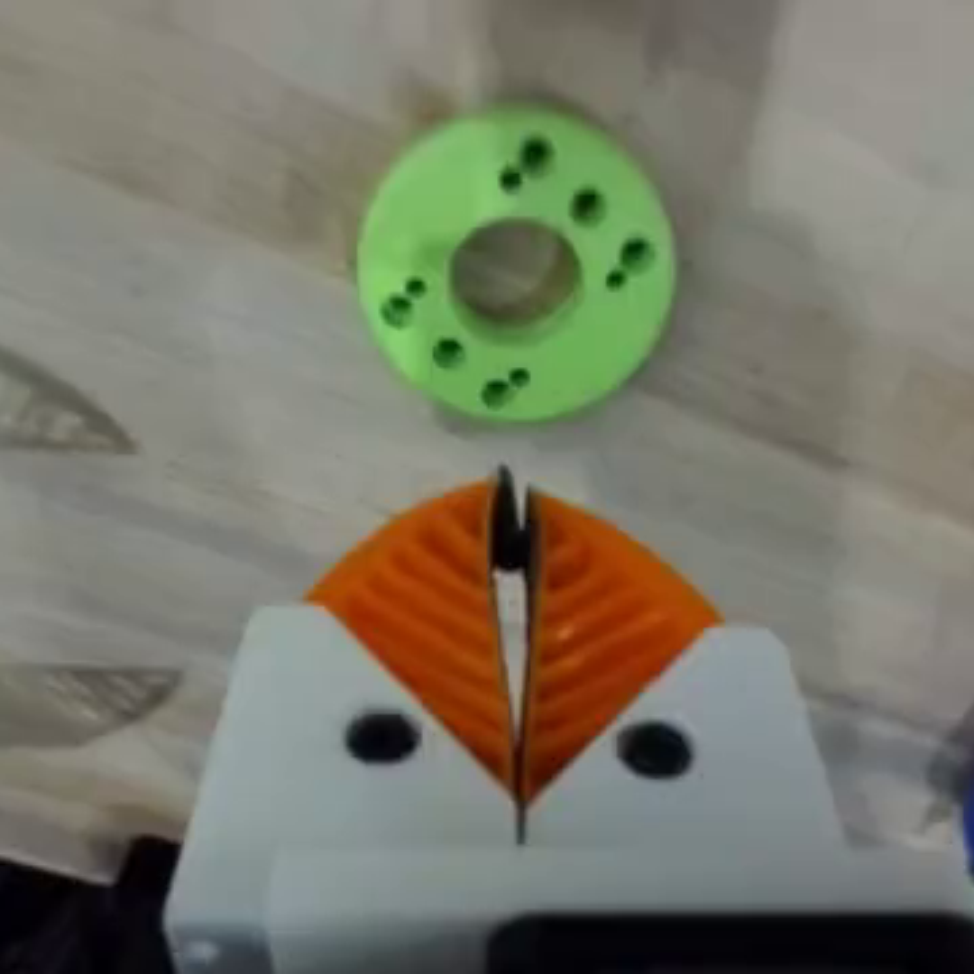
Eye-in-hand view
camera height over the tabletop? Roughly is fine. 28 cm.
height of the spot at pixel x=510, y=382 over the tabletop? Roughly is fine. 2 cm.
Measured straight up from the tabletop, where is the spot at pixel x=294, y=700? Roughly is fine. 19 cm.
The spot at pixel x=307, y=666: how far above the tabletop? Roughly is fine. 19 cm.
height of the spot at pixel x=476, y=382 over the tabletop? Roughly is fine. 2 cm.
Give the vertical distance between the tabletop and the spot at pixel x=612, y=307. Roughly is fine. 2 cm.
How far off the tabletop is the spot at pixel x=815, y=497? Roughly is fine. 0 cm.
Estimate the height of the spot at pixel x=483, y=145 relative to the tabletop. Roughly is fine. 2 cm.
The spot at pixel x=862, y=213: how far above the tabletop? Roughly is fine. 0 cm.
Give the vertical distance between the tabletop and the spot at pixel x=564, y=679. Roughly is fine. 19 cm.
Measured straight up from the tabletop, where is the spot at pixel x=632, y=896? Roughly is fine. 22 cm.
